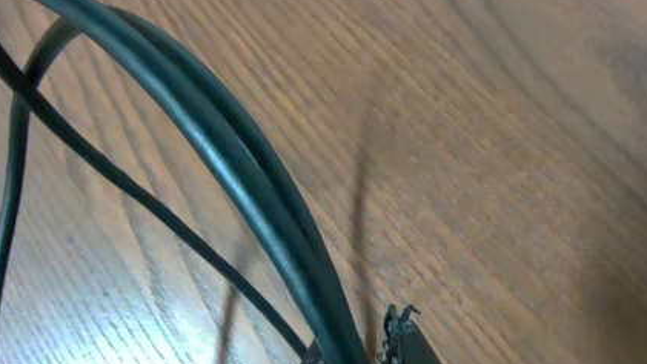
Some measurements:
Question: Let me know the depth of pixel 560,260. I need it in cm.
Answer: It's roughly 21 centimeters from the lens.

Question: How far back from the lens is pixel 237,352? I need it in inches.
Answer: Close to 9 inches.

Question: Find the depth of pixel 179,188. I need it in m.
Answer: Estimated at 0.25 meters.

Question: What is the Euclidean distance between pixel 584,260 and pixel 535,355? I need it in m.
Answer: The distance is about 0.05 meters.

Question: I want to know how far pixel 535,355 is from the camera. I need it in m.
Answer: Roughly 0.20 meters.

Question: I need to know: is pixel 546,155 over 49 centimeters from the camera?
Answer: No

